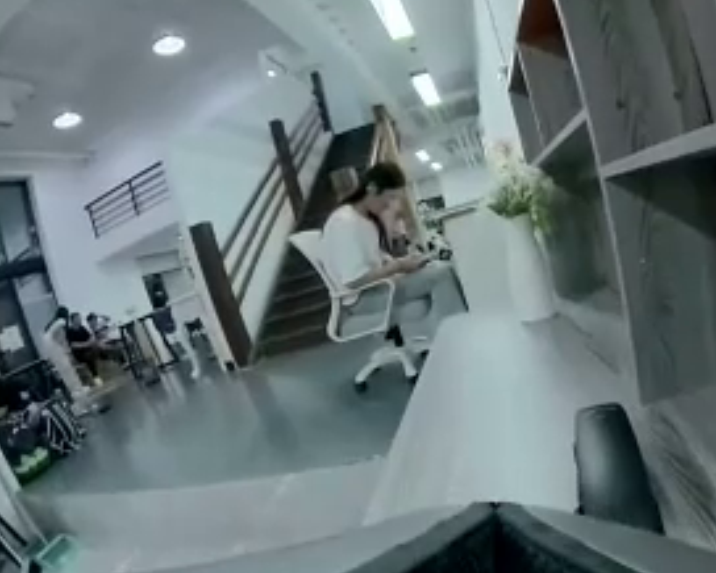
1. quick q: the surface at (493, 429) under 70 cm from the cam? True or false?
True.
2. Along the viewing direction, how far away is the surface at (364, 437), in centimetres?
It's 154.9 cm away.
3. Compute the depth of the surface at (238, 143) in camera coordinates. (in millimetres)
That's 4490 mm.
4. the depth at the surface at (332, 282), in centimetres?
189.9 cm, roughly.
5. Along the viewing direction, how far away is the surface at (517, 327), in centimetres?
80.4 cm, roughly.
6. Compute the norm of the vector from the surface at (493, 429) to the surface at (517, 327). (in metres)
My estimate is 0.399 m.
